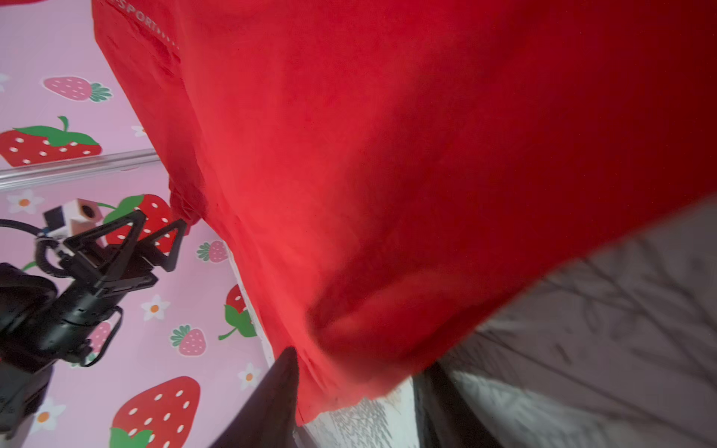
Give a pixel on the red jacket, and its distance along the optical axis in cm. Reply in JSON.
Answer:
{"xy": [388, 155], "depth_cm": 6.6}

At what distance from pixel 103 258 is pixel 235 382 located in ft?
1.865

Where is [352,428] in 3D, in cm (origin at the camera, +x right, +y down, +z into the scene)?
(-0.1, 14.5, 18.9)

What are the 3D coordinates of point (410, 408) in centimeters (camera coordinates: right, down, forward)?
(2.6, 7.9, 11.4)

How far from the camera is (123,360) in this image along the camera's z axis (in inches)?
23.36

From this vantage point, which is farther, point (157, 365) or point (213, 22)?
point (157, 365)

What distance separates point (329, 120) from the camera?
0.074 meters

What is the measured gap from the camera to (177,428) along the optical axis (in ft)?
2.074

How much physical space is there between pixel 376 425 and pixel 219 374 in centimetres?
75.1

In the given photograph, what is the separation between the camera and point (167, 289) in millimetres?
674

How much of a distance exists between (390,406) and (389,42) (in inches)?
5.74

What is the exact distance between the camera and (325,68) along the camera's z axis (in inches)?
2.69

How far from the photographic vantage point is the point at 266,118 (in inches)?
3.71

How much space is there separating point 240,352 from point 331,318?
0.799 meters

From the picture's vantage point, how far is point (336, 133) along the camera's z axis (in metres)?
0.074

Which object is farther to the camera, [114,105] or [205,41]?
[114,105]

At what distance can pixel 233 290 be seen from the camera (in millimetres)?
781
